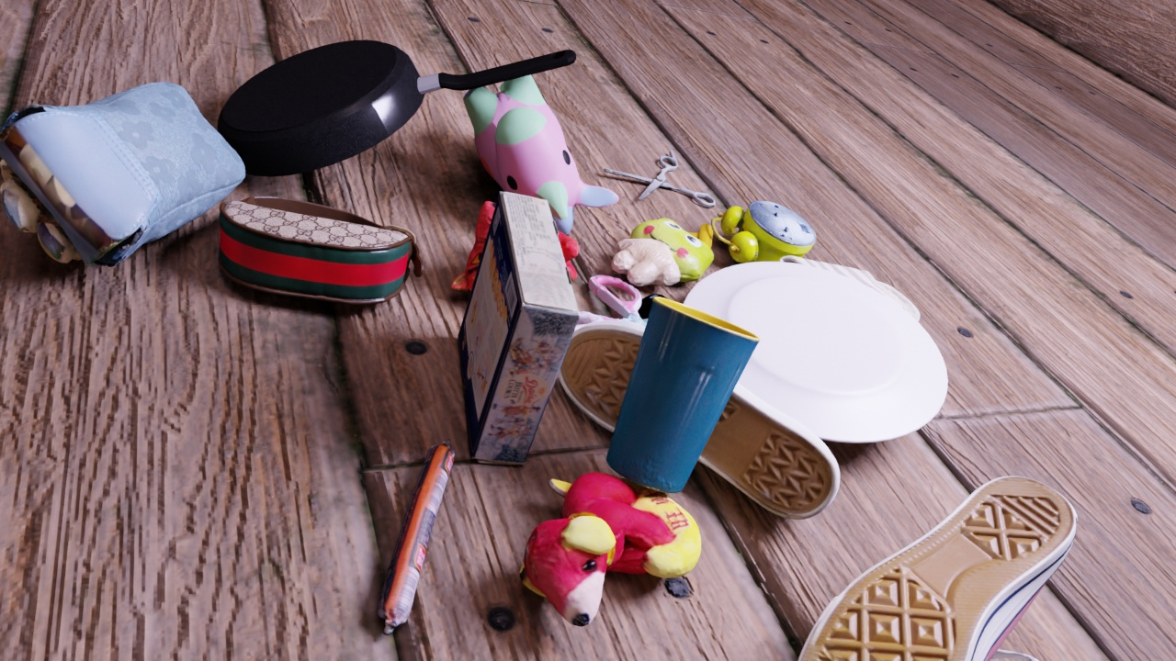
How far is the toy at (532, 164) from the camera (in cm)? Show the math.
Edges: (470, 90), (571, 230)
Actual span across the line of sight ≈ 18.1 cm
Apparent span = √((571 − 470)² + (230 − 90)²) = 173 px
Focal length ≈ 840 px
Depth = focal length × actual span ÷ apparent span = 840 × 18.1 ÷ 173 = 87.9 cm
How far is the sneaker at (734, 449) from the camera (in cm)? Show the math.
Edges: (569, 343), (828, 506)
Actual span across the line of sight ≈ 24.0 cm
Apparent span = √((828 − 569)² + (506 − 343)²) = 306 px
Depth = focal length × actual span ÷ apparent span = 840 × 24.0 ÷ 306 = 65.9 cm
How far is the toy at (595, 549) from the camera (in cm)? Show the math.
Edges: (525, 548), (701, 548)
Actual span across the line of sight ≈ 11.5 cm
Apparent span = 701 − 525 = 176 px
Depth = focal length × actual span ÷ apparent span = 840 × 11.5 ÷ 176 = 54.9 cm
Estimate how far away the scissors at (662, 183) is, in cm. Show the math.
Edges: (604, 168), (716, 204)
Actual span across the line of sight ≈ 14.4 cm
Apparent span = √((716 − 604)² + (204 − 168)²) = 118 px
Depth = focal length × actual span ÷ apparent span = 840 × 14.4 ÷ 118 = 102.5 cm
